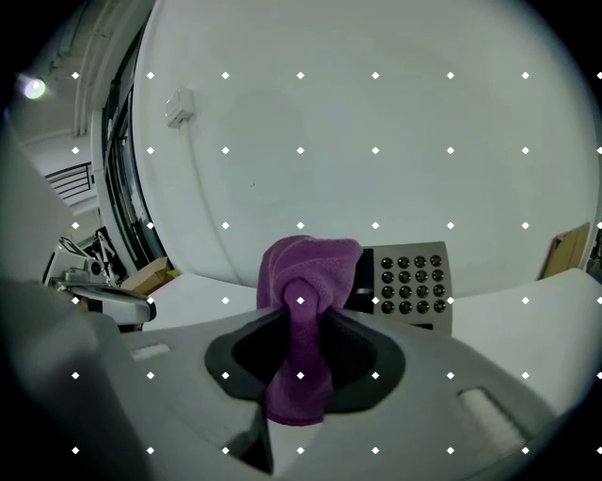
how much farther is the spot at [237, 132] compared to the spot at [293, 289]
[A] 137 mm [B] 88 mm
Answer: [A] 137 mm
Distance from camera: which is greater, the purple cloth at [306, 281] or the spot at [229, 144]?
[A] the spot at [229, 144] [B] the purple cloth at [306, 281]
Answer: [A] the spot at [229, 144]
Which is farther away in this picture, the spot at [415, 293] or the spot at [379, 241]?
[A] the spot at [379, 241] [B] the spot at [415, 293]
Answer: [A] the spot at [379, 241]
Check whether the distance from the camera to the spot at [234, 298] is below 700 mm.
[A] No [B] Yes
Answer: [B] Yes
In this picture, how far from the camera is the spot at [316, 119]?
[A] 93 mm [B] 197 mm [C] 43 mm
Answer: [B] 197 mm
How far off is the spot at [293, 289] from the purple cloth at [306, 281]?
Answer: 11 mm
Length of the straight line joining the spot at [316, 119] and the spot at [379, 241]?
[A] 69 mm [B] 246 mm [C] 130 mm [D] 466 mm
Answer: [B] 246 mm
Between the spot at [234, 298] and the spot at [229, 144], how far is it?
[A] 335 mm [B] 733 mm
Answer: [A] 335 mm
